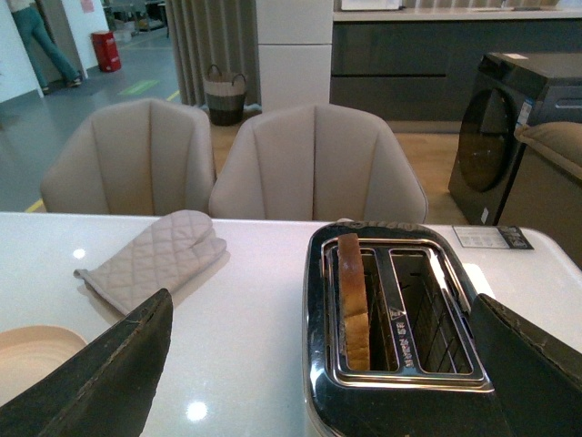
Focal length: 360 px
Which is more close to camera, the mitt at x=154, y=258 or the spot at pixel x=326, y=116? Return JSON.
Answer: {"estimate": "mitt at x=154, y=258"}
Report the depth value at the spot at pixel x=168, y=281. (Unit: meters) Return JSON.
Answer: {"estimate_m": 0.570}
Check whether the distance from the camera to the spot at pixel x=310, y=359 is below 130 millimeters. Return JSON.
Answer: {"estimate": false}
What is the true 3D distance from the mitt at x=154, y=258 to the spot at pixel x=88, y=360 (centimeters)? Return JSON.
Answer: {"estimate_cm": 58.4}
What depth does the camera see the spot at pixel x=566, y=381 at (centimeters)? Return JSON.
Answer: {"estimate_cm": 6.9}
